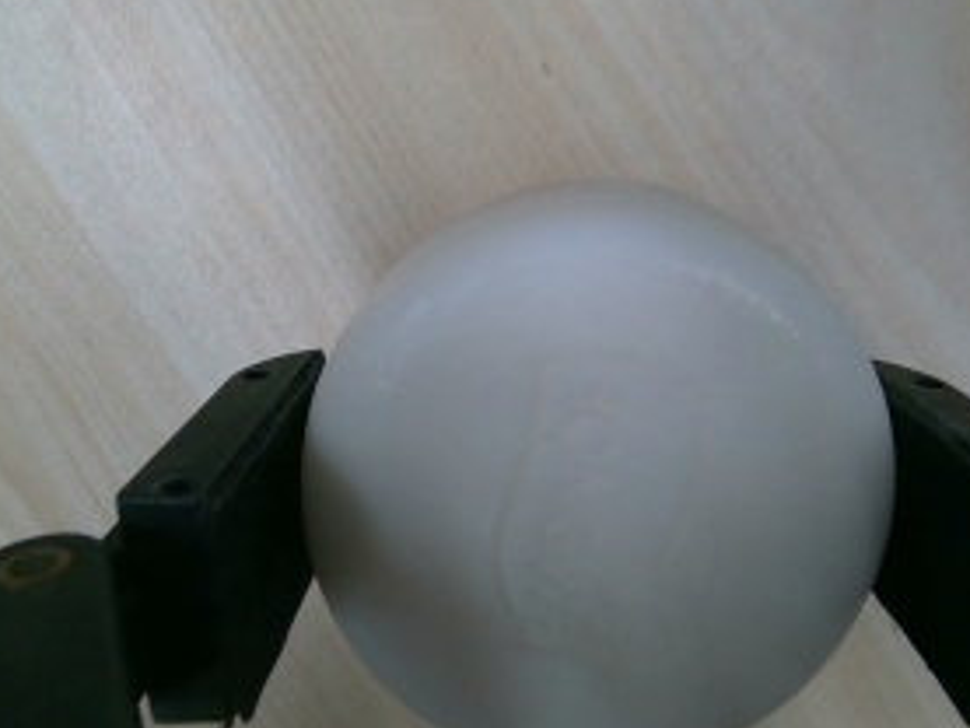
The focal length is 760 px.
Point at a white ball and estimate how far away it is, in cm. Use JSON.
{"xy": [600, 456], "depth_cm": 7.1}
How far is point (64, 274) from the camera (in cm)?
13.2
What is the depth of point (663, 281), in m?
0.070
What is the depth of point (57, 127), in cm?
12.7
